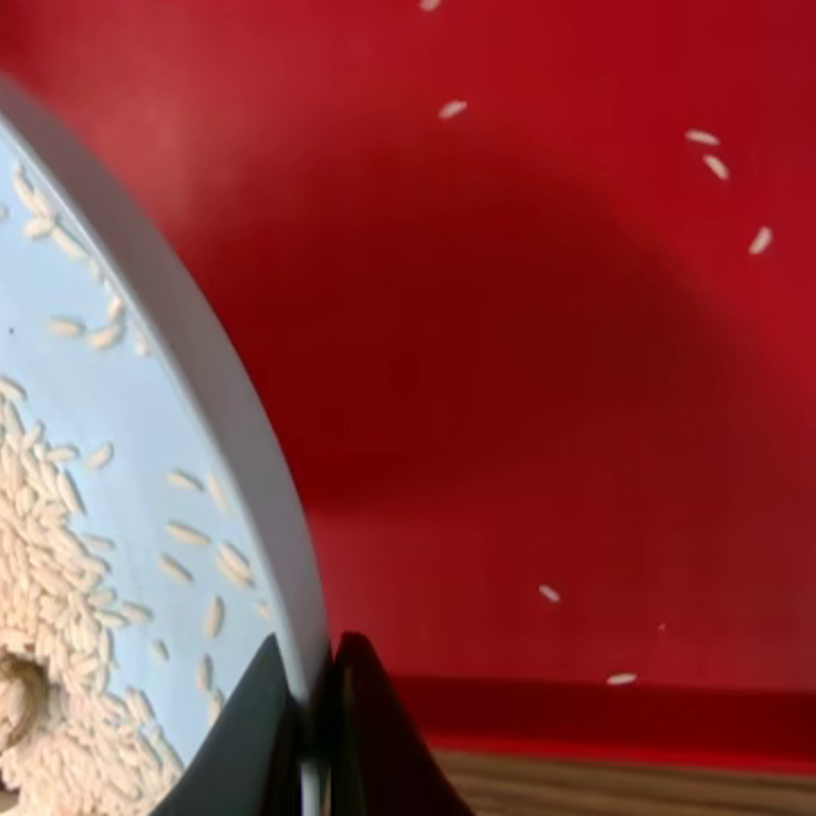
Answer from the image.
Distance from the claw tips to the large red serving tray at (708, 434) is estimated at 14.3 cm.
